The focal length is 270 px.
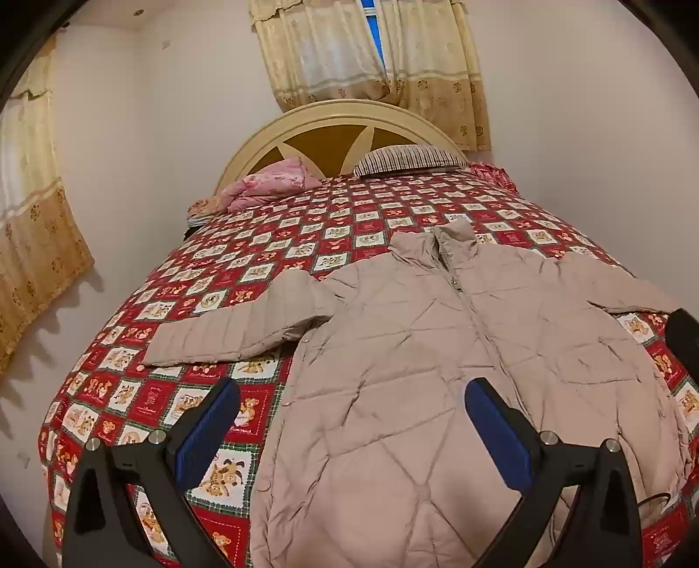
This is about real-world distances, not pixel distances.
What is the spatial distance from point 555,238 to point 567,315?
44.1 cm

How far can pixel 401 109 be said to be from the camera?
1.393 metres

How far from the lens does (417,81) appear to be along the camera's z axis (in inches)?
50.70

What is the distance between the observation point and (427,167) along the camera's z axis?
129.8 cm

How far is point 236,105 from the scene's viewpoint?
1.372m

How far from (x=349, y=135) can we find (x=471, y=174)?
0.811 metres

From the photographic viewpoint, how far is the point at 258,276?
0.612 m

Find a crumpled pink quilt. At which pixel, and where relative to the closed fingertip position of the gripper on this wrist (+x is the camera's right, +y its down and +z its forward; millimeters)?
(267, 184), offset (-445, -646, 1149)

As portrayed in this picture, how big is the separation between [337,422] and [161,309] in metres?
0.600

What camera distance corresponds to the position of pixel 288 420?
26.8 cm

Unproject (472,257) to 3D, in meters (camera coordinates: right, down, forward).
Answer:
(0.229, -0.082, 0.472)

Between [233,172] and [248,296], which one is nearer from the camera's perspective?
[248,296]

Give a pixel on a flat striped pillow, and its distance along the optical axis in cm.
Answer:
(406, 158), 129.9 cm

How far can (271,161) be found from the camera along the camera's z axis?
158.5 centimetres

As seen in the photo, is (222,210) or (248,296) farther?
(222,210)

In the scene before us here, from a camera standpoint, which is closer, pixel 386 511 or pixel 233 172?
pixel 386 511

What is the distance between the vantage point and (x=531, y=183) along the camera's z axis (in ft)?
5.318

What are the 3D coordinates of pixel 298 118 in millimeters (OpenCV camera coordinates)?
(-340, -1165, 1422)

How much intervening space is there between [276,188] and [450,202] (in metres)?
0.883
